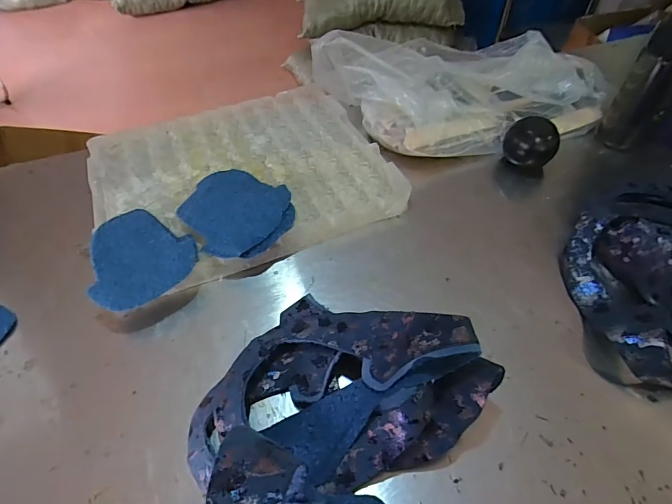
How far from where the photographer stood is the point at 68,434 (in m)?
0.41

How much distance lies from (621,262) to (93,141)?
856mm

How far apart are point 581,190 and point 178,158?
2.364 ft

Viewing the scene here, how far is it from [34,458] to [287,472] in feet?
1.16

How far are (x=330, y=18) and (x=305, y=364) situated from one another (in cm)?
245.0

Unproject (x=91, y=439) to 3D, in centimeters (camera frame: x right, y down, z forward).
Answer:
(-25.2, 19.2, 40.7)

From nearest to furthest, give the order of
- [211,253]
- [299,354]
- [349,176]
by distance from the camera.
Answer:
[299,354]
[211,253]
[349,176]

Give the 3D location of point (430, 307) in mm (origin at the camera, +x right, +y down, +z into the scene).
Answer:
(119, 70, 499)

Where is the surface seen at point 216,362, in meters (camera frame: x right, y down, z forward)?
(-0.138, 0.127, 0.457)

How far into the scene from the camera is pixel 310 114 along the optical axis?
759 mm

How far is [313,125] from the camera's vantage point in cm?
73.7

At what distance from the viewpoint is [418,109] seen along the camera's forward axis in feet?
2.11

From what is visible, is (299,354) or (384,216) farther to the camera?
(384,216)

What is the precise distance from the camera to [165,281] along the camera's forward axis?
1.588 feet

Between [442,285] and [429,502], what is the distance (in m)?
0.25

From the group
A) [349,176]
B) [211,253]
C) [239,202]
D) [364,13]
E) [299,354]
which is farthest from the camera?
[364,13]

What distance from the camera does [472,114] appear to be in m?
0.70

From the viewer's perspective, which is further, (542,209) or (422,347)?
(542,209)

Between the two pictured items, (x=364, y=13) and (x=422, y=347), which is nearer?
(x=422, y=347)

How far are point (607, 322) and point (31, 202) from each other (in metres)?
0.82

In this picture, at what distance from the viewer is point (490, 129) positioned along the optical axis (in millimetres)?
706

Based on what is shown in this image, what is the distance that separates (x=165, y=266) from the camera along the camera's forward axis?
0.49 meters

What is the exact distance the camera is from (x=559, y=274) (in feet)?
1.72
